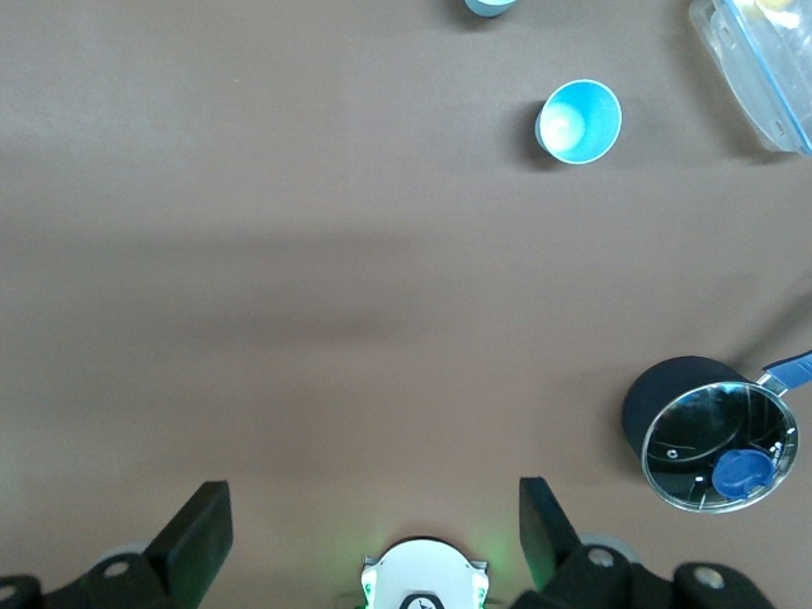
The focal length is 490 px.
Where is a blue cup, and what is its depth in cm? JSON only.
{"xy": [579, 121], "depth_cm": 53.6}
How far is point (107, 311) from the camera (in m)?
0.65
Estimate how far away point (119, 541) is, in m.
0.76
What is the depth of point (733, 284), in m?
0.58
